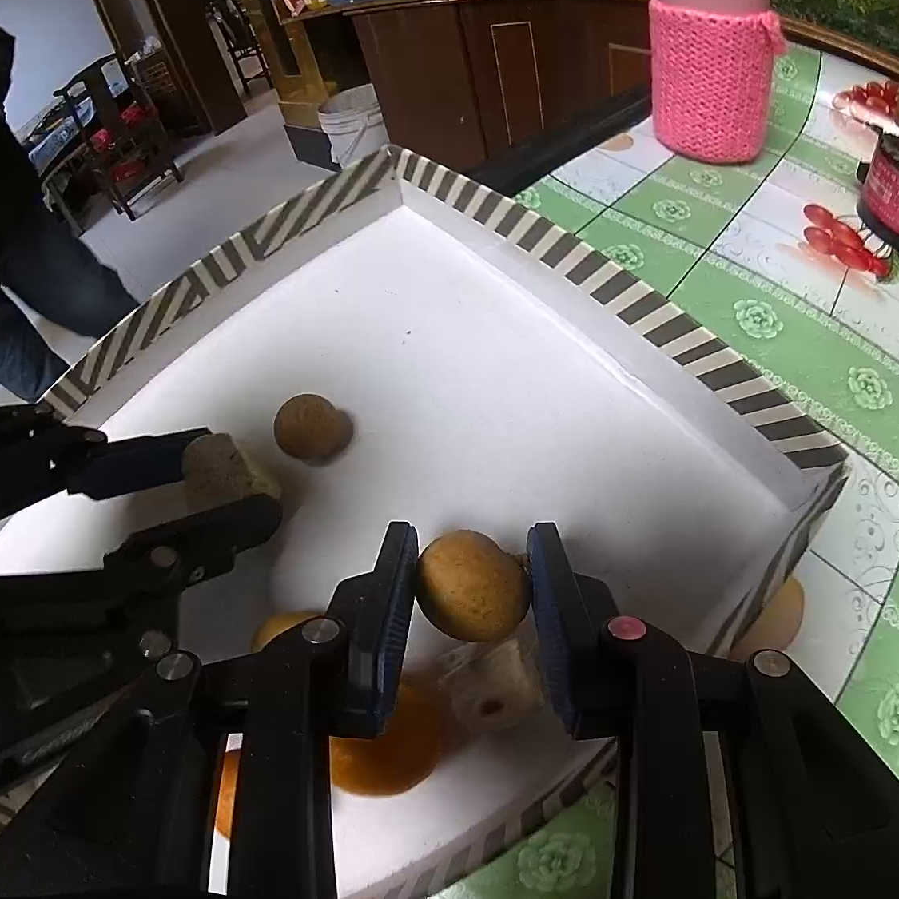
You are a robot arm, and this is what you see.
Prompt: A curtain is lowered over the photo from its top edge. Which of the round brown fruit seen at (x=311, y=427) or the round yellow-brown fruit seen at (x=475, y=594) gets covered first?
Response: The round brown fruit

Prompt: Horizontally in the camera view, the space between the round brown fruit seen at (x=311, y=427) and the round yellow-brown fruit seen at (x=475, y=594) lies on which side of the round brown fruit seen at (x=311, y=427), left or right?
Response: Right

Prompt: Would nudging the camera leftward bring the round brown fruit seen at (x=311, y=427) closer to the middle of the view?
Response: Yes

Prompt: If a fog effect that thickens with distance were added to this image, which of the round yellow-brown fruit seen at (x=475, y=594) or the round brown fruit seen at (x=311, y=427) would look more washed out?
Response: The round brown fruit

Prompt: If the round yellow-brown fruit seen at (x=475, y=594) were moved to exactly where the round brown fruit seen at (x=311, y=427) is, would it look bigger in the photo?
Response: No

Prompt: If the gripper ignored the item closer to the image's bottom edge, which of the round brown fruit seen at (x=311, y=427) or the round yellow-brown fruit seen at (x=475, y=594) would it pick?
Response: The round brown fruit

